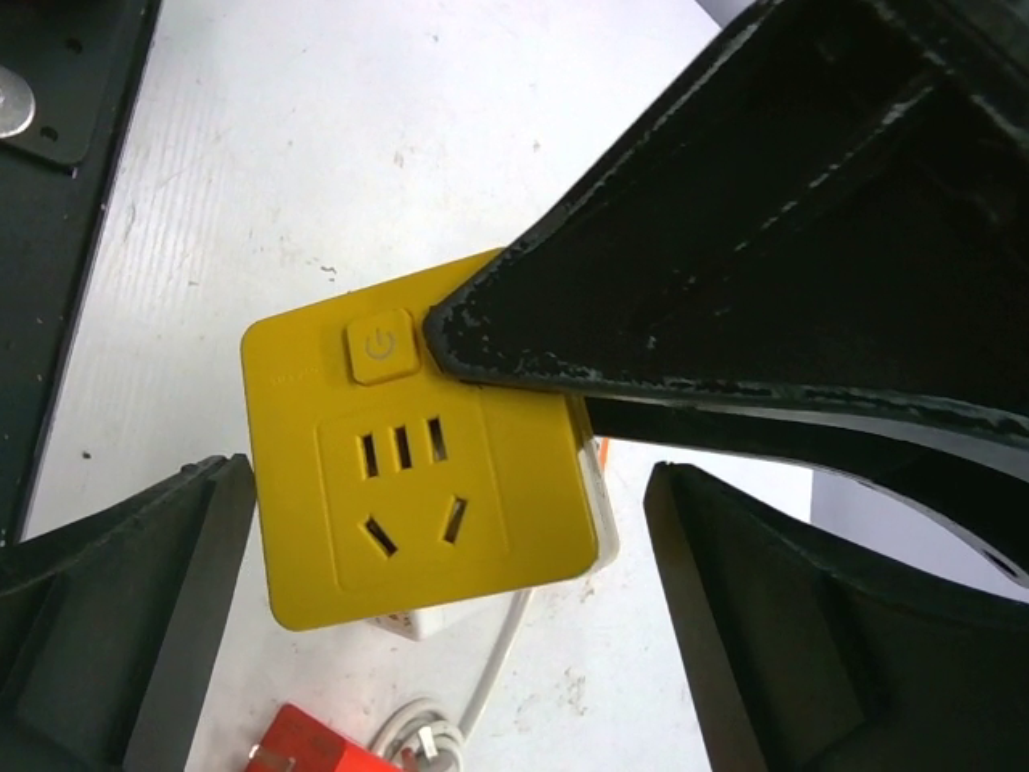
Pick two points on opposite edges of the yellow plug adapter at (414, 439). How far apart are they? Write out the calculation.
Physical size ≈ 5.8 cm
Opposite edges: (256, 473), (583, 403)
Size in the image = √((583 − 256)² + (473 − 403)²) = 334 px
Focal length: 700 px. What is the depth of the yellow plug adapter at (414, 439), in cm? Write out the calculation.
Depth = focal length × physical size ÷ size in the image = 700 × 5.8 ÷ 334 = 12.2 cm
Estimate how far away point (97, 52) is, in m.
0.292
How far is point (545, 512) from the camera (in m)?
0.111
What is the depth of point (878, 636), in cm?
6.6
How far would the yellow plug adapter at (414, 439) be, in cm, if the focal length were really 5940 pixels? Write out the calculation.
Depth = focal length × physical size ÷ size in the image = 5940 × 5.8 ÷ 334 = 103.1 cm
